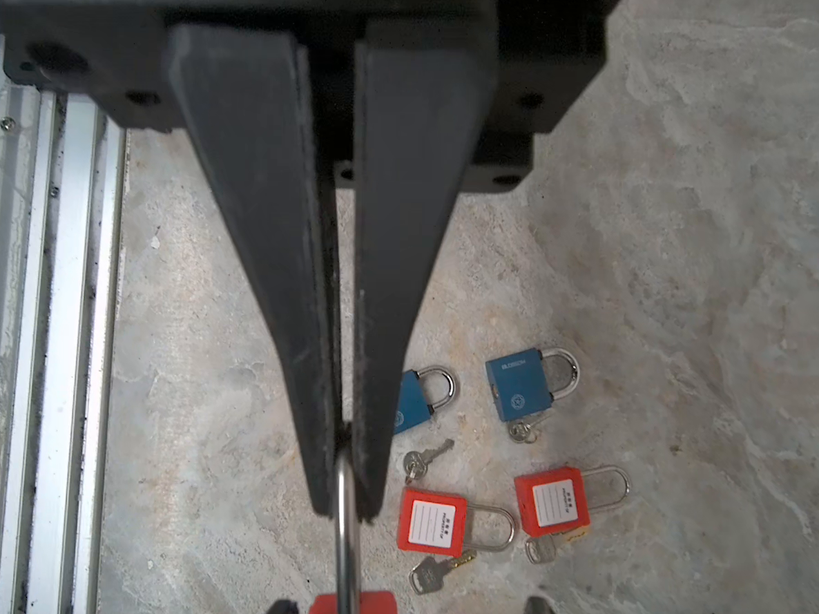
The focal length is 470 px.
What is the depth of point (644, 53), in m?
0.402
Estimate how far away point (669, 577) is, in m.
0.365
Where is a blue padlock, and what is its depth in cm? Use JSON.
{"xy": [516, 374], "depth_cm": 35.1}
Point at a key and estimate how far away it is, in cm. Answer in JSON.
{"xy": [419, 458], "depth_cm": 35.3}
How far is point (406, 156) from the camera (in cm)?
6.7
